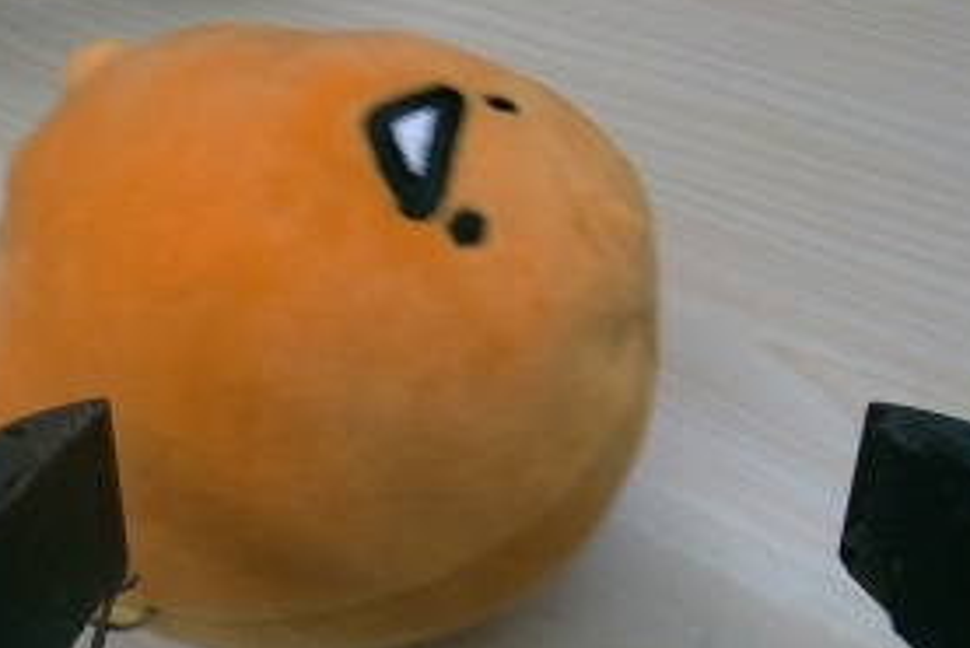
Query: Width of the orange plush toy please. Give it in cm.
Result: 11.4 cm
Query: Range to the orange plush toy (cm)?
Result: 10.7 cm
